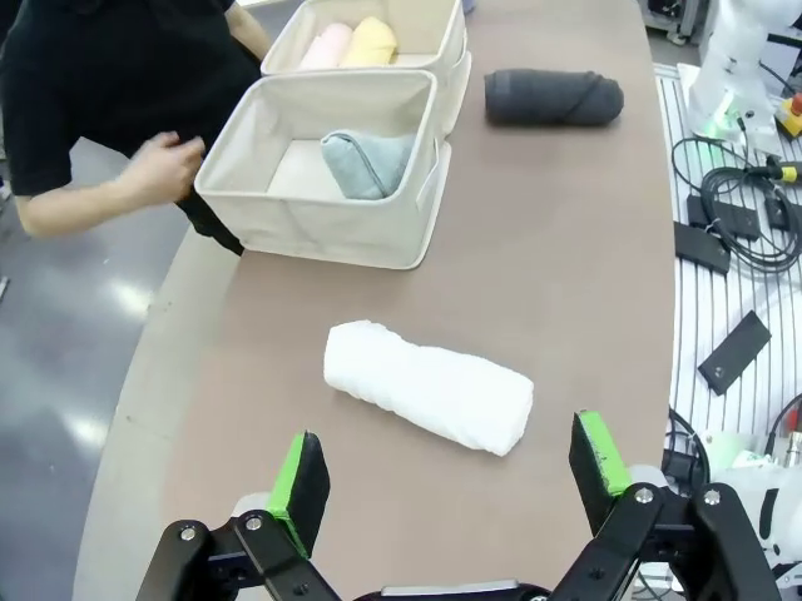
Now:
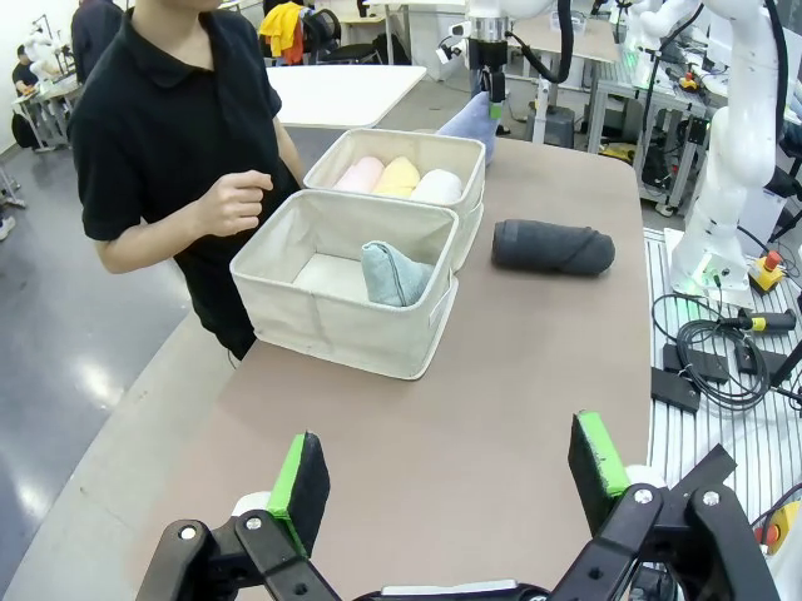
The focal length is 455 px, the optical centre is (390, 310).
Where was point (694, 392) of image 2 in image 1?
[724, 250]
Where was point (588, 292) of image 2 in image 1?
[597, 145]
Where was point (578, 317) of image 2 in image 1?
[589, 173]
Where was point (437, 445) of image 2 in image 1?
[444, 337]
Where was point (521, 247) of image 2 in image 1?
[517, 100]
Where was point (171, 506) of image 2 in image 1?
[187, 445]
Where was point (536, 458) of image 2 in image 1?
[552, 341]
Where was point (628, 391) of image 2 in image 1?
[650, 256]
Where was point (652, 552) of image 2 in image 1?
on the gripper
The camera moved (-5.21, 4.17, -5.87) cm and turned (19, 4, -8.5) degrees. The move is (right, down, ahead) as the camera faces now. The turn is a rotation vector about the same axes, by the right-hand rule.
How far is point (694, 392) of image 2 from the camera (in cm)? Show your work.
In image 1: (724, 250)
Lens distortion: too large to triangulate
Estimated depth ≈ 79.9 cm
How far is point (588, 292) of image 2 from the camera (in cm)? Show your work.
In image 1: (597, 145)
Lens distortion: too large to triangulate
Estimated depth ≈ 79.6 cm
